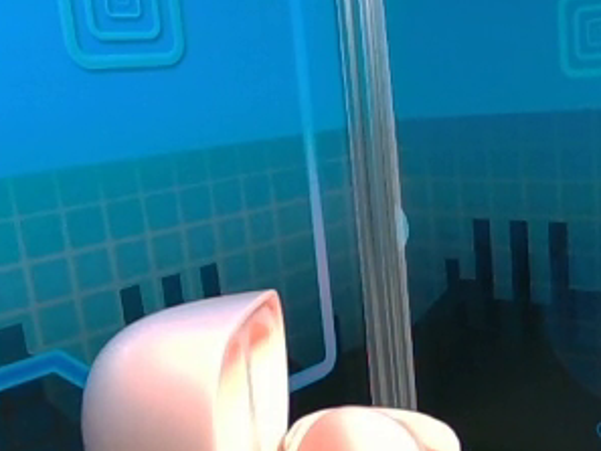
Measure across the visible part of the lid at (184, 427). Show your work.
Physical span: about 2.1 cm
Opposite edges: (83, 427), (286, 427)
Apparent span = 286 - 83 = 203 px
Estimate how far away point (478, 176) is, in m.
0.811
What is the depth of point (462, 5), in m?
0.775
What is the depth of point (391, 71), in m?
0.848
